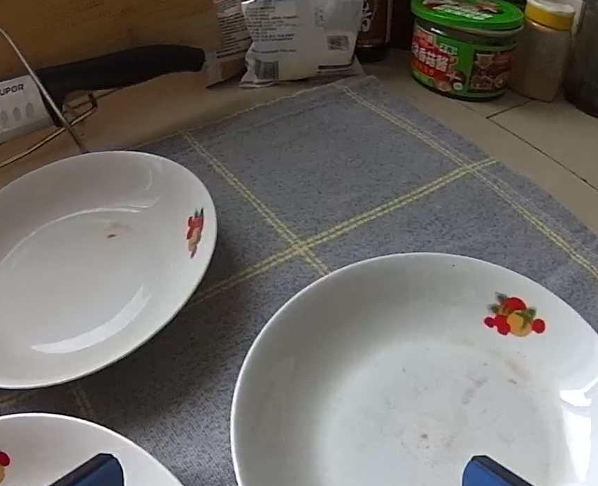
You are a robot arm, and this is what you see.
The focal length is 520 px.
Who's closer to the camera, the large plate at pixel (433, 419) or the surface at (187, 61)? The large plate at pixel (433, 419)
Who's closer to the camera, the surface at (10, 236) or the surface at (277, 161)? The surface at (10, 236)
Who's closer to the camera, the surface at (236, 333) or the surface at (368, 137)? The surface at (236, 333)
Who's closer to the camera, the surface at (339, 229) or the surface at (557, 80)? The surface at (339, 229)
